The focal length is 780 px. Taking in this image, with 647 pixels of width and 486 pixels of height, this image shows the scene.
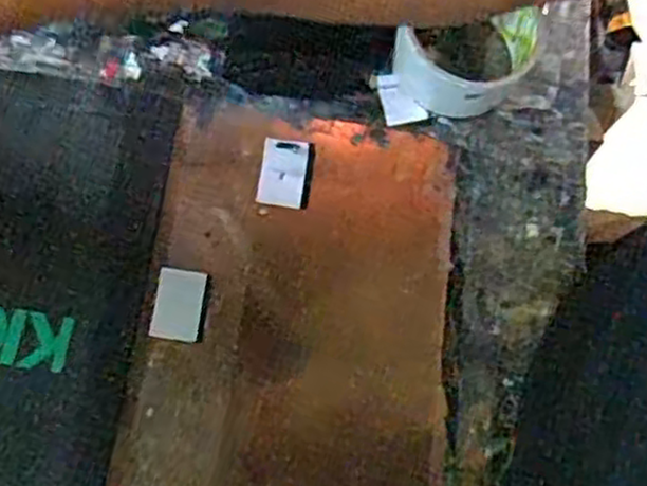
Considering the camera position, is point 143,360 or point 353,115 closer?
point 143,360

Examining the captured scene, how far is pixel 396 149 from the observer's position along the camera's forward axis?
0.486m

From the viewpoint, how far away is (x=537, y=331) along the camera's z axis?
1.498ft

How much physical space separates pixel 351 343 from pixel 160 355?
0.109 metres

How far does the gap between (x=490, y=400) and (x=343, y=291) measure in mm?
101

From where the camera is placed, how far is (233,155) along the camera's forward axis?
476mm

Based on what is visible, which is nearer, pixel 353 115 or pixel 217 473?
pixel 217 473

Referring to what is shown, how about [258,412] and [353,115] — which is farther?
[353,115]

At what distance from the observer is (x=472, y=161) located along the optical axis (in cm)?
48.8

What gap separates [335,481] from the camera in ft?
1.435

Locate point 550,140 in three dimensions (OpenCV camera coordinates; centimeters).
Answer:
(14.2, -6.5, 49.4)

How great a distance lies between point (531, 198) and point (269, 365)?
18.7cm

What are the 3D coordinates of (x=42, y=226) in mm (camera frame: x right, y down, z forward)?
(-162, -10, 445)

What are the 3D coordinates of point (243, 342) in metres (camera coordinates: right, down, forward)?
(-0.046, 0.056, 0.451)

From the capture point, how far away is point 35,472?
1.375 ft

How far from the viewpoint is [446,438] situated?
44.3 cm

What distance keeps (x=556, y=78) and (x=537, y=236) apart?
0.105 m

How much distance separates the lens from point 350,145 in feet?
1.585

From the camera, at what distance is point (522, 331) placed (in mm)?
458

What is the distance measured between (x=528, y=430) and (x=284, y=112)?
0.229 metres

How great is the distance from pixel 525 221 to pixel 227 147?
7.31 inches
